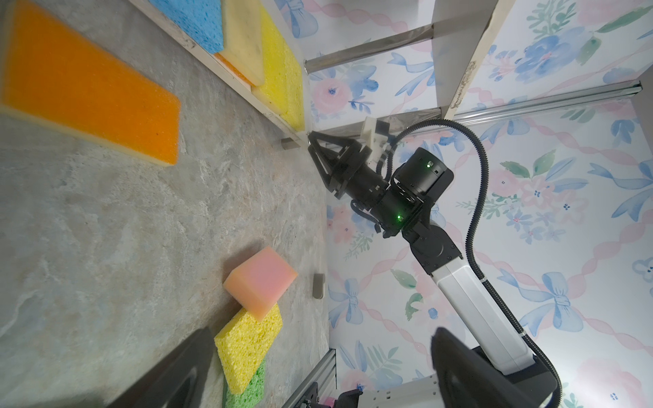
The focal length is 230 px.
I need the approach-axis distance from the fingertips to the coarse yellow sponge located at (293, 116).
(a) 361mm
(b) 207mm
(a) 361mm
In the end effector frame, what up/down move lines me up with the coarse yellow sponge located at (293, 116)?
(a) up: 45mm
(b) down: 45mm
(a) up: 45mm
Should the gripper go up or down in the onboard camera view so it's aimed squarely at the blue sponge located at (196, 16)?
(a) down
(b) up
(b) up
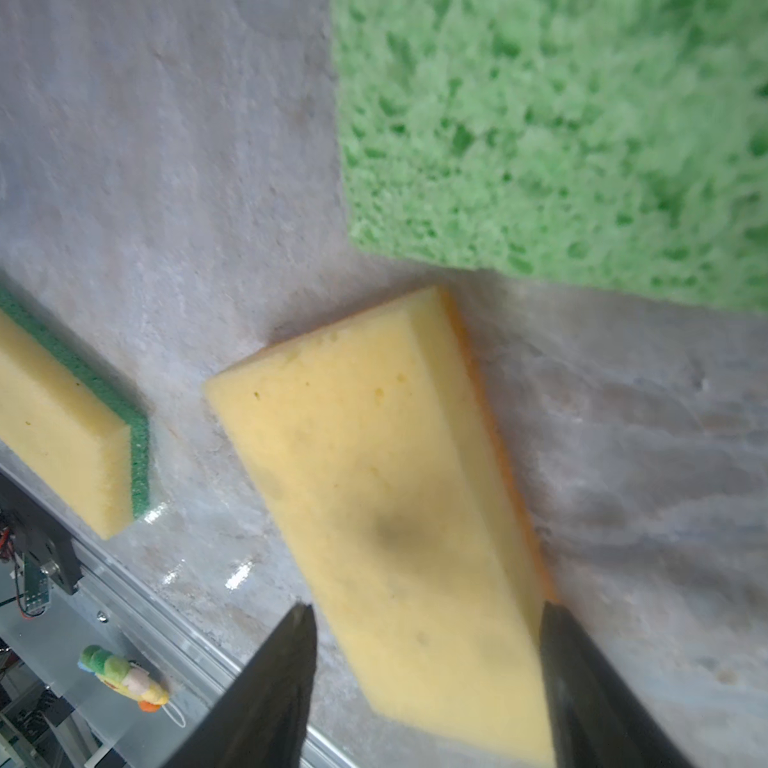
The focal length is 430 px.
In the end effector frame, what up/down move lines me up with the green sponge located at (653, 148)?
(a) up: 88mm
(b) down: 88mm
(a) up: 88mm
